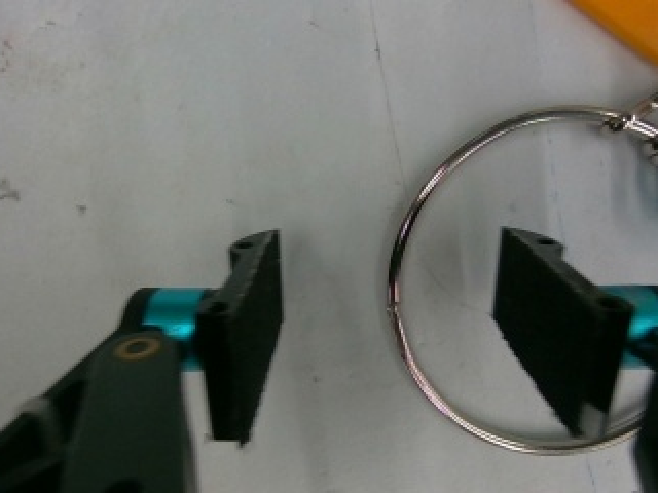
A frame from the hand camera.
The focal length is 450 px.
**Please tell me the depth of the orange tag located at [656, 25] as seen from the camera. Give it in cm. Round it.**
10 centimeters.

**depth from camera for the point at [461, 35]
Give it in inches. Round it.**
4 inches.

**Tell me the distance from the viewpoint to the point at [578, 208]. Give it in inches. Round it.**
4 inches.

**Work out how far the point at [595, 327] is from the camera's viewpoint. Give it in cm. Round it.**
6 centimeters.

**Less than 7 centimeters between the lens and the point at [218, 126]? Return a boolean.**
False

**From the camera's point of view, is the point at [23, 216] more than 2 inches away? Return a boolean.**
True

